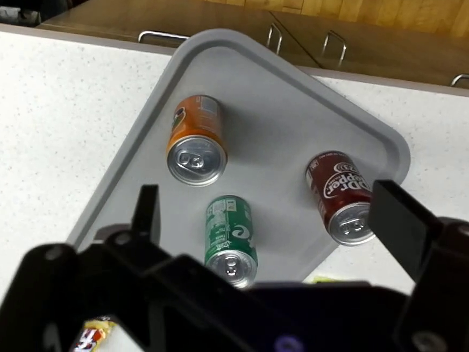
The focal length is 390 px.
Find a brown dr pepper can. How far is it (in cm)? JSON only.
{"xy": [341, 192], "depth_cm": 38.7}
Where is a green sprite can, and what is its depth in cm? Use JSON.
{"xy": [229, 235], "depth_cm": 42.3}
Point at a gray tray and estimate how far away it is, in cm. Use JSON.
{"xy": [291, 119], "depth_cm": 44.7}
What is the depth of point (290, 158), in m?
0.469
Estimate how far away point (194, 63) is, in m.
0.421
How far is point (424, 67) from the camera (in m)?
0.661
